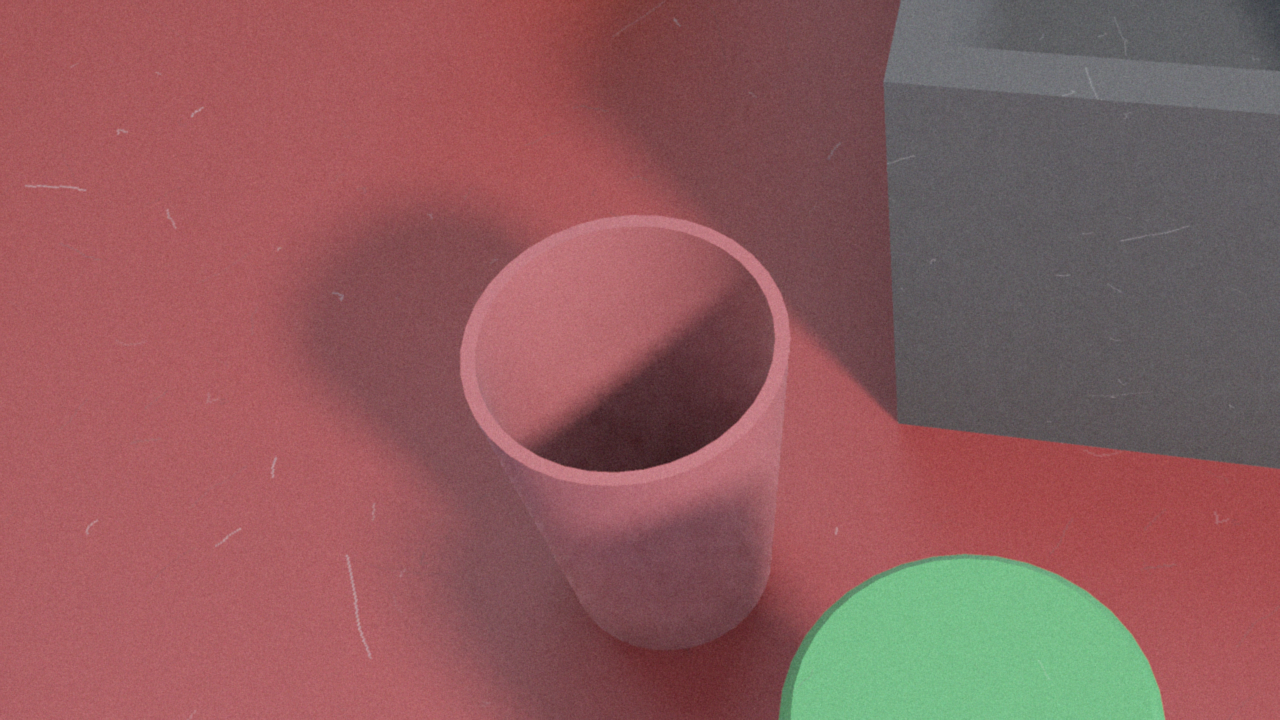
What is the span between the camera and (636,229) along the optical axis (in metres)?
0.44

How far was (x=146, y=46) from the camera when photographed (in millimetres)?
613

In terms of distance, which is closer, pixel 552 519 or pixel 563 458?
pixel 552 519

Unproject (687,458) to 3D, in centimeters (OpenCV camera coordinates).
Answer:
(0.9, 1.9, 40.4)

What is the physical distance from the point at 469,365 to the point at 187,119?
20.6cm

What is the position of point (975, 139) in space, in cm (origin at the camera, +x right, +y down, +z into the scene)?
(6.6, -4.4, 41.6)

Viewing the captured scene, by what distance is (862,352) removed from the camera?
51.9 centimetres

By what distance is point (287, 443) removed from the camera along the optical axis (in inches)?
20.64

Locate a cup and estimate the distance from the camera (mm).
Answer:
(635, 393), 477 mm

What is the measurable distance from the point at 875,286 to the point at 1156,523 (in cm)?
9.5

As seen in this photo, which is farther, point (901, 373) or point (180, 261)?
point (180, 261)

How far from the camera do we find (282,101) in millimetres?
593

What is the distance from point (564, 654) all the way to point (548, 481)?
84mm

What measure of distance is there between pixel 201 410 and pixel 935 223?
20.1cm

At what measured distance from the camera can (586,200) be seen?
55.8 centimetres

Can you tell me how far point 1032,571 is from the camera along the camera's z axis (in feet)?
1.10

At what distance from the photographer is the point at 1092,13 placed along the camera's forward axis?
57.1 cm

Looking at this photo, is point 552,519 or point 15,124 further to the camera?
point 15,124
